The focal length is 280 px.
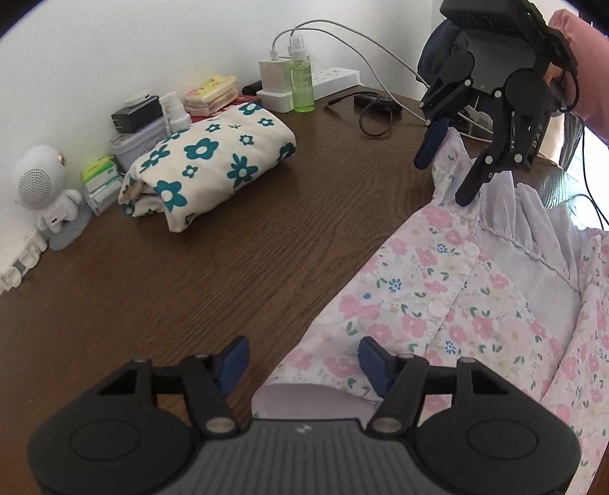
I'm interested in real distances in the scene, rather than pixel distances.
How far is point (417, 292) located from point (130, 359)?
21.5 centimetres

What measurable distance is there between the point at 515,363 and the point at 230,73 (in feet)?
1.794

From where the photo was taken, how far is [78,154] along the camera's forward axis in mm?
274

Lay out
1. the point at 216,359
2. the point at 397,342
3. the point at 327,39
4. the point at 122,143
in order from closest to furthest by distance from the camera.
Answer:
1. the point at 216,359
2. the point at 397,342
3. the point at 122,143
4. the point at 327,39

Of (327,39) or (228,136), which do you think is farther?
(327,39)

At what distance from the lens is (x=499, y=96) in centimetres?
15.3

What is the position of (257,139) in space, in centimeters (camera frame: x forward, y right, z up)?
(24.0, -4.4, 12.6)

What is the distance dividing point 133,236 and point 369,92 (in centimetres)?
41.4

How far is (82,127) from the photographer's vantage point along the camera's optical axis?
257 millimetres

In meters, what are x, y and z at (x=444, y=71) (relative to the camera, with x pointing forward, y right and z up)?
(0.203, 0.140, 0.204)

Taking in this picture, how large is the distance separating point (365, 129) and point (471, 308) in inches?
11.05

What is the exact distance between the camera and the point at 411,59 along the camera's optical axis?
736 mm

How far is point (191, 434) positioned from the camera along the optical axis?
53 mm

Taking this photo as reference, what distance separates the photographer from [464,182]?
20.4cm

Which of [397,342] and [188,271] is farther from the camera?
[188,271]

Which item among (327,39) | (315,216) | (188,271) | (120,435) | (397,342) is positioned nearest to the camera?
(120,435)

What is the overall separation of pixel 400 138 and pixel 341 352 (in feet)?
0.998

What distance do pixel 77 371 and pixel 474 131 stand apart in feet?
1.854

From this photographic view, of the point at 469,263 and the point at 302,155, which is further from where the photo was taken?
the point at 302,155

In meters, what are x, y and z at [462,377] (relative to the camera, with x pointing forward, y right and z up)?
(0.073, 0.048, -0.032)

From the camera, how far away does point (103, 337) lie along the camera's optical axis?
0.188m

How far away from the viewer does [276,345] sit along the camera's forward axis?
0.180 m

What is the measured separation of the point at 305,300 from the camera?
0.198 m
